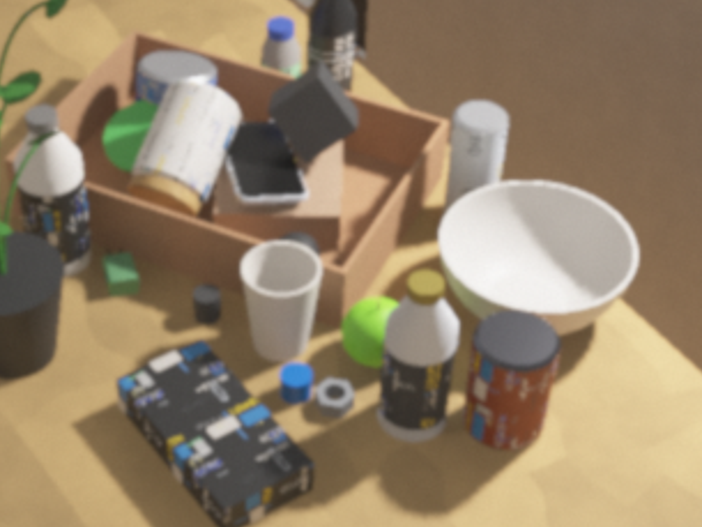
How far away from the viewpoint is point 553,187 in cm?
146.8

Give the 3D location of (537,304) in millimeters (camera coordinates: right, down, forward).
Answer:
(181, 41, 1446)

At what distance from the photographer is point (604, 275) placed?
4.743 feet

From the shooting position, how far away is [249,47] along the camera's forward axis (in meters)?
1.760

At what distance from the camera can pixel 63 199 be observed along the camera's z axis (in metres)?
1.389

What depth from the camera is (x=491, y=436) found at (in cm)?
129.9

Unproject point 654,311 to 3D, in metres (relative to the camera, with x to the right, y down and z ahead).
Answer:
(0.395, 0.064, 1.946)

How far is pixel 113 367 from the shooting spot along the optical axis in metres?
1.366

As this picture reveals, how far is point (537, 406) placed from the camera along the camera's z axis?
1.278m

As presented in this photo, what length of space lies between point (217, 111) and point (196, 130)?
3.1 centimetres

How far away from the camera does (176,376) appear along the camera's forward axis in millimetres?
1309

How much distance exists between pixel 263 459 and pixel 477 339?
210 mm

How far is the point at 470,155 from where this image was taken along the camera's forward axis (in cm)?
145.6

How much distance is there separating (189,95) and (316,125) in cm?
13.1

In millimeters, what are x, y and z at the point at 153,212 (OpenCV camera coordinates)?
(-194, -50, 1425)
